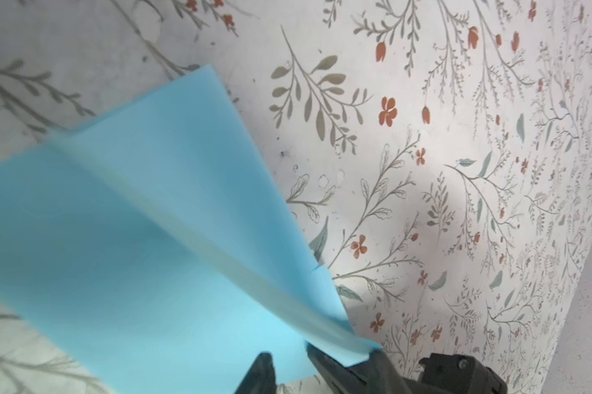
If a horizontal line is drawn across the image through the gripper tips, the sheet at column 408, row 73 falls above it.
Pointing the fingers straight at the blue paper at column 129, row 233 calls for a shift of 6.9 centimetres to the left and 3.3 centimetres up.
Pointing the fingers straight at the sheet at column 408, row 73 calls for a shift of 5.6 centimetres to the right and 7.8 centimetres up.
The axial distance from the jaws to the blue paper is 2.7 centimetres.
